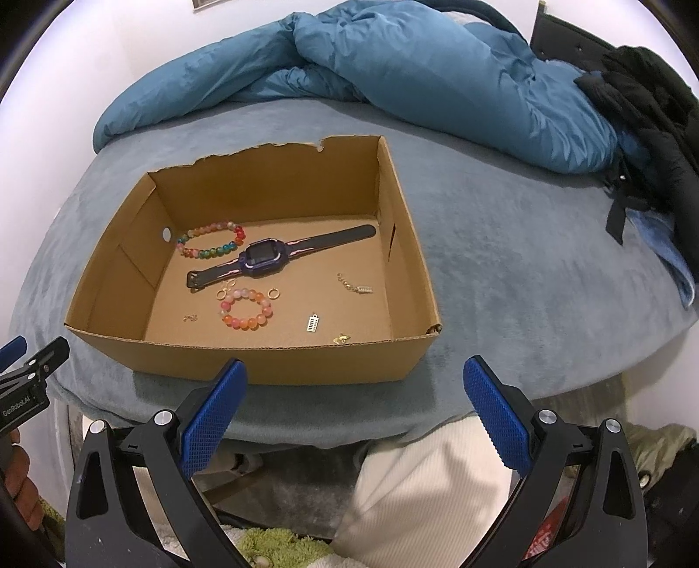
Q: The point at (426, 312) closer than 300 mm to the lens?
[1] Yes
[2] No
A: 1
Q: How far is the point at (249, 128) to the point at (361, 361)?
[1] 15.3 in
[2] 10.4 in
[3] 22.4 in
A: 3
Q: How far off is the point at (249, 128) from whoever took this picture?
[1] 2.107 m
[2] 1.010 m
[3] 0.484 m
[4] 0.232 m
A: 3
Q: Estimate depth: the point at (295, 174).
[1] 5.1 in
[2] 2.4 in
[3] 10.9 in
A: 3
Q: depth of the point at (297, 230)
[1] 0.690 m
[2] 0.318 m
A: 2
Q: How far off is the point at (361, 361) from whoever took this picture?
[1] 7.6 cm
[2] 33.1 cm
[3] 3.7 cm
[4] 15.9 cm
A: 4
